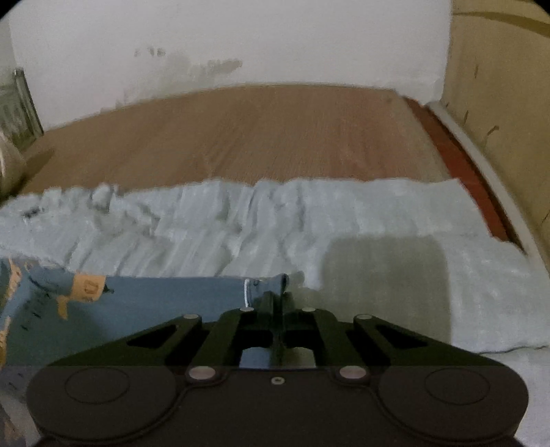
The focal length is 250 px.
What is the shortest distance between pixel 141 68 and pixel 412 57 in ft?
3.559

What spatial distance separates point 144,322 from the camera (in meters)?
0.171

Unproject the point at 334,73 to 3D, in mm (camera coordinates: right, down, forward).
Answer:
(202, -582, 771)

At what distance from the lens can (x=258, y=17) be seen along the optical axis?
25.75 inches

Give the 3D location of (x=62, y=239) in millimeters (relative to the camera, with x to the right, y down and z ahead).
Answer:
(-284, 3, 252)

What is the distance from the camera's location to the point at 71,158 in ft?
2.086

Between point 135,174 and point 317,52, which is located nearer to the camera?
point 135,174

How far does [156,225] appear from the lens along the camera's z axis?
0.866 feet

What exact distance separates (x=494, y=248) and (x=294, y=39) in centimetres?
88.5

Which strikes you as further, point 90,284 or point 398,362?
point 90,284

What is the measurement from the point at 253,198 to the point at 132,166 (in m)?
0.379

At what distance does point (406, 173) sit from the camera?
39.4cm

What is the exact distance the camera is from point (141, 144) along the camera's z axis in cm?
58.7

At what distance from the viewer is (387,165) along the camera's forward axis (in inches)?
16.31

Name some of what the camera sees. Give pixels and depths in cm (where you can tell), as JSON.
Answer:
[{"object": "pants", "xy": [268, 285]}, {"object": "blanket", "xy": [309, 213], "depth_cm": 26.4}]

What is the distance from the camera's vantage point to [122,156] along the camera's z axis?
555mm

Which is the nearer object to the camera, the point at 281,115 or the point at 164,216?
the point at 164,216

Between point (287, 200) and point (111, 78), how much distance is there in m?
1.219
